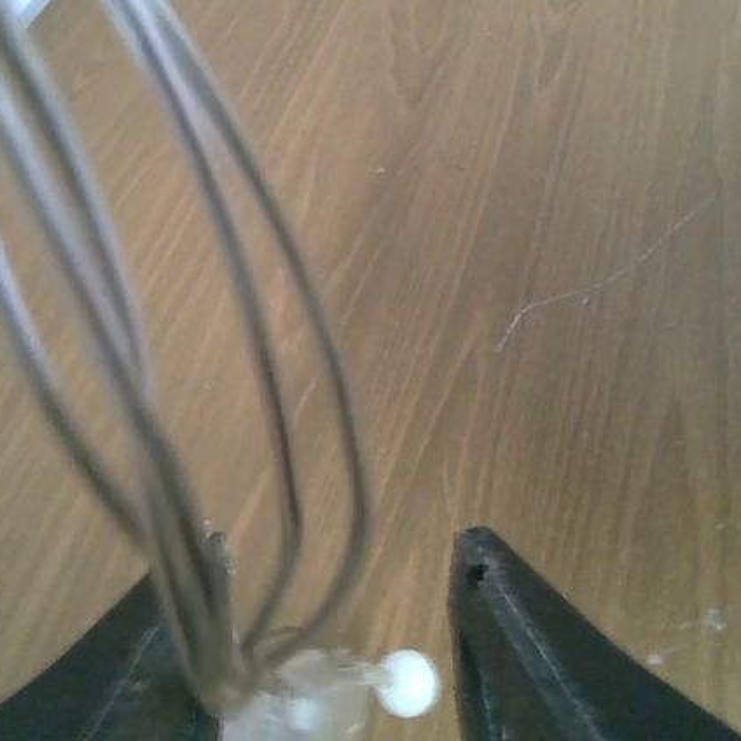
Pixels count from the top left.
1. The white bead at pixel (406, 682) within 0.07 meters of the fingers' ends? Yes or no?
No.
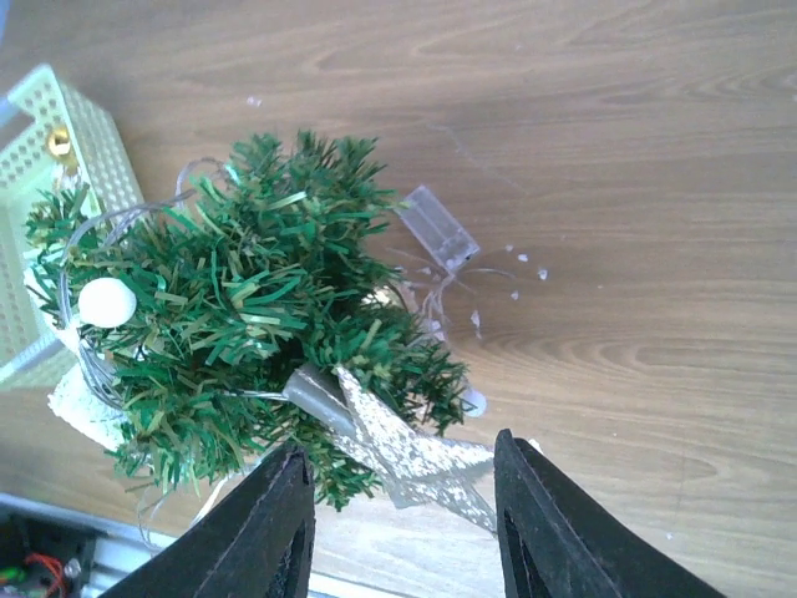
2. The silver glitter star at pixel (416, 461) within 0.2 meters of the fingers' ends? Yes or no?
Yes.
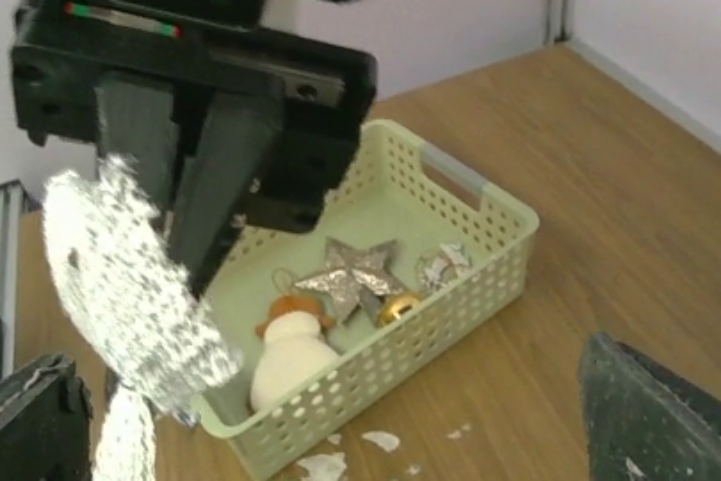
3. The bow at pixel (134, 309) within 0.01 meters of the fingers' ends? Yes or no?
No.
